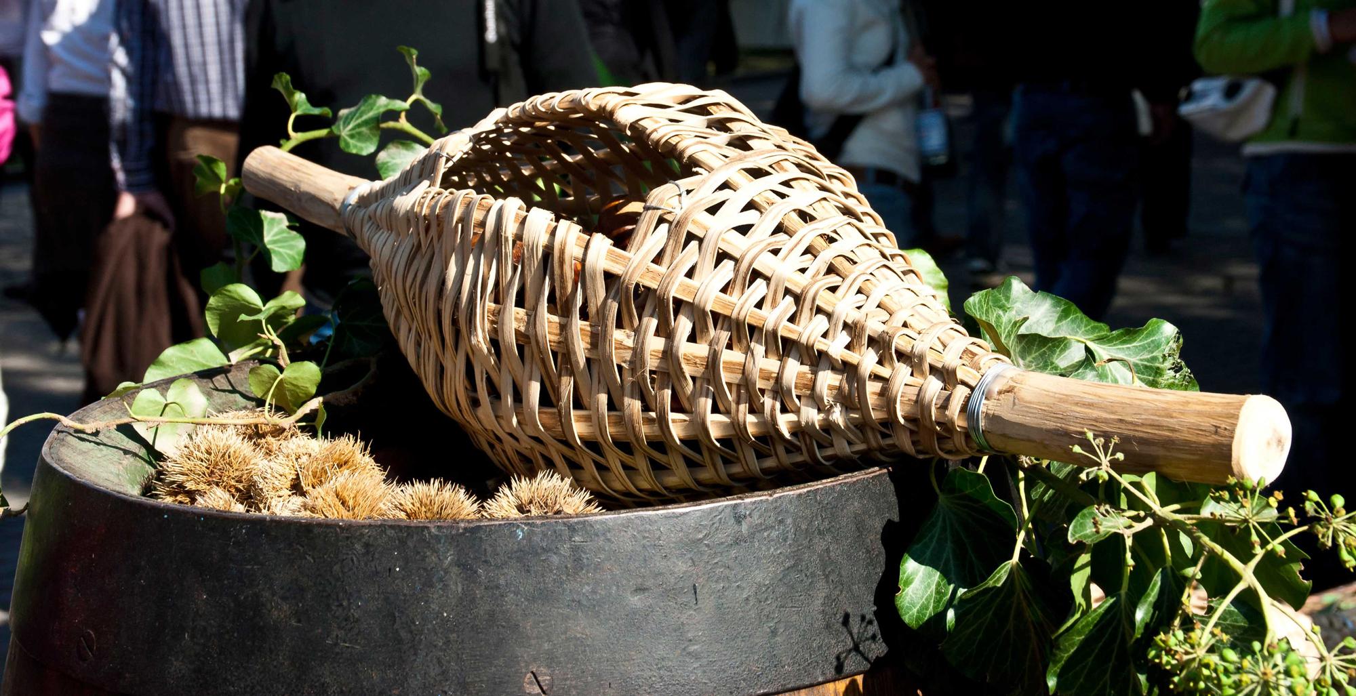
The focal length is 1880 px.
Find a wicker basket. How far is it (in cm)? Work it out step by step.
Pixel: (685, 303)
Edge pixels: (245, 181), (1270, 466)
Apparent size = √((1270 − 245)² + (466 − 181)²) = 1064 px
Physical size ≈ 60.0 cm
Depth = focal length × physical size / apparent size = 1880 × 60.0 / 1064 = 106.0 cm
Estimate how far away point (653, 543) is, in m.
0.988
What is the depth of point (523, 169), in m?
1.329
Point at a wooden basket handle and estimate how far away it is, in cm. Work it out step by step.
Pixel: (1138, 425)
Edge pixels: (980, 406), (1287, 444)
Apparent size = √((1287 − 980)² + (444 − 406)²) = 309 px
Physical size ≈ 15.9 cm
Depth = focal length × physical size / apparent size = 1880 × 15.9 / 309 = 96.7 cm
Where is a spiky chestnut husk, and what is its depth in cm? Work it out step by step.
Pixel: (540, 497)
Edge pixels: (485, 503), (591, 496)
Apparent size = √((591 − 485)² + (503 − 496)²) = 106 px
Physical size ≈ 6.0 cm
Depth = focal length × physical size / apparent size = 1880 × 6.0 / 106 = 106.4 cm
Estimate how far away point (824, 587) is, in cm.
101.8
